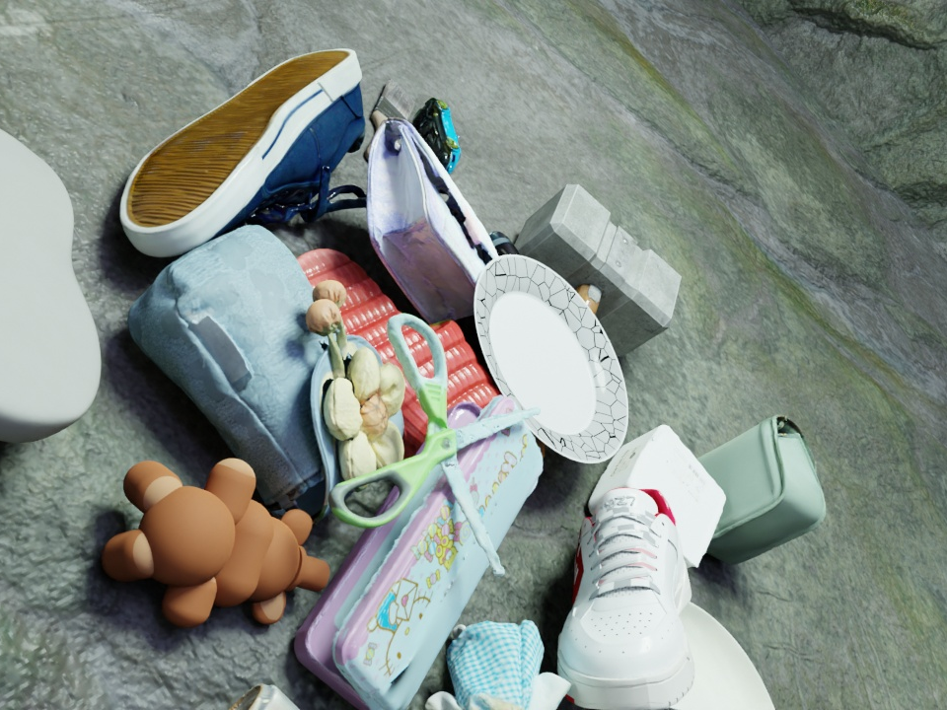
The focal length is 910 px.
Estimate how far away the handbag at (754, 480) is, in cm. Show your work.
Edges: (707, 550), (824, 496)
Real size across the line of sight ≈ 12.0 cm
Size in the image = sqrt((824 - 707)^2 + (550 - 496)^2) = 129 px
Distance = focal length * real size / size in the image = 910 * 12.0 / 129 = 84.7 cm
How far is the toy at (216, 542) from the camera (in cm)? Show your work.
Edges: (101, 565), (329, 566)
Real size across the line of sight ≈ 13.0 cm
Size in the image = sqrt((329 - 101)^2 + (566 - 565)^2) = 228 px
Distance = focal length * real size / size in the image = 910 * 13.0 / 228 = 51.9 cm
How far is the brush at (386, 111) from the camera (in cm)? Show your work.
Edges: (397, 84), (367, 161)
Real size across the line of sight ≈ 8.5 cm
Size in the image = sqrt((397 - 367)^2 + (161 - 84)^2) = 83 px
Distance = focal length * real size / size in the image = 910 * 8.5 / 83 = 93.2 cm
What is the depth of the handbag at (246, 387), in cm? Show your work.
Edges: (164, 268), (339, 482)
Real size across the line of sight ≈ 17.7 cm
Size in the image = sqrt((339 - 164)^2 + (482 - 268)^2) = 276 px
Distance = focal length * real size / size in the image = 910 * 17.7 / 276 = 58.4 cm
